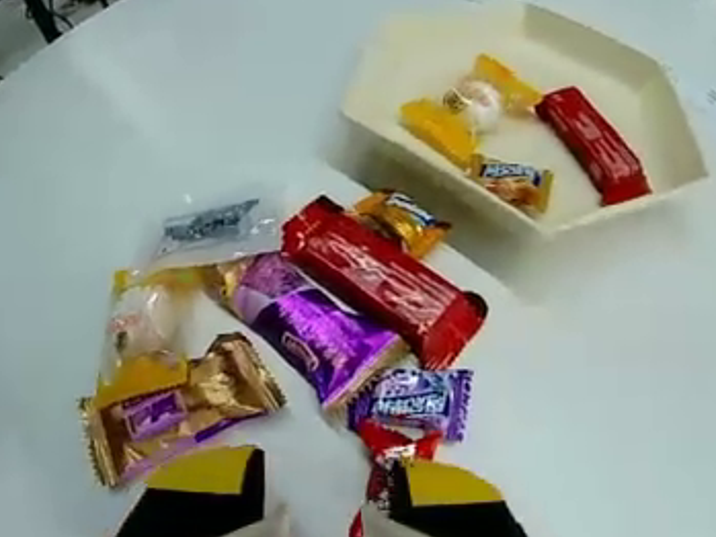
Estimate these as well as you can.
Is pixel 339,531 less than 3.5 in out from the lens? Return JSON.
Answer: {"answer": false}
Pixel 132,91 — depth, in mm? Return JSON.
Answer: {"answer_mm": 299}
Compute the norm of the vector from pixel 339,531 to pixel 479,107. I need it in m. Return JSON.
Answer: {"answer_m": 0.20}
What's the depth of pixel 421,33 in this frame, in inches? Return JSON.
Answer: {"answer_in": 10}
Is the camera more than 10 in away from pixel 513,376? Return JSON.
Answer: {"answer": false}
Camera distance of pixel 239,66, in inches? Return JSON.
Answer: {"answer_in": 12}
